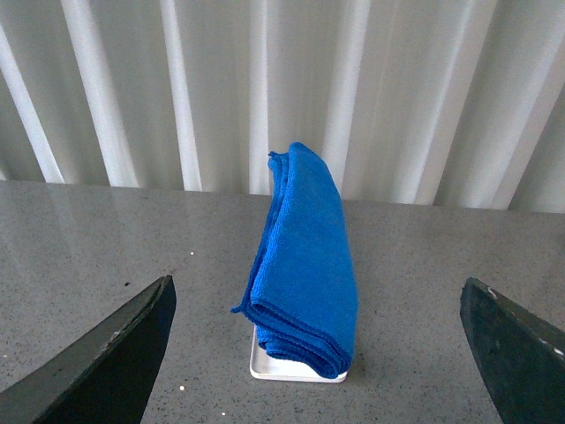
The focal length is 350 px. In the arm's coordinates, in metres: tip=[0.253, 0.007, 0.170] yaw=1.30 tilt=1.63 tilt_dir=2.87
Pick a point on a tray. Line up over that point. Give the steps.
Tray: at (265, 370)
Where the gripper would land: below the picture
Gap right in the picture ~ -0.021 m
Gap up in the picture ~ 0.187 m
Picture right, in the arm's axes = (cos(yaw), sin(yaw)) = (cos(1.30), sin(1.30)) = (0.267, 0.964)
Picture up, in the arm's axes = (-sin(yaw), cos(yaw)) = (-0.964, 0.267)
Move = gap right * picture right + gap up * picture up = -0.021 * (0.267, 0.964) + 0.187 * (-0.964, 0.267) = (-0.186, 0.030) m
Goal = tip + move = (0.253, 0.007) + (-0.186, 0.030) = (0.067, 0.037) m
Length of the move = sqrt((-0.186)**2 + 0.030**2) = 0.188 m
Lined up already (within 0.02 m)? 0.188 >= 0.02, so no
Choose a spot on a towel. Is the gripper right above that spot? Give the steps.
Towel: at (305, 264)
Where the gripper would land: below the picture
Gap right in the picture ~ 0.014 m
Gap up in the picture ~ 0.188 m
Picture right, in the arm's axes = (cos(yaw), sin(yaw)) = (cos(1.30), sin(1.30)) = (0.267, 0.964)
Picture up, in the arm's axes = (-sin(yaw), cos(yaw)) = (-0.964, 0.267)
Move = gap right * picture right + gap up * picture up = 0.014 * (0.267, 0.964) + 0.188 * (-0.964, 0.267) = (-0.177, 0.064) m
Goal = tip + move = (0.253, 0.007) + (-0.177, 0.064) = (0.076, 0.071) m
Length of the move = sqrt((-0.177)**2 + 0.064**2) = 0.188 m
Lined up (within 0.02 m)? 0.188 >= 0.02, so no
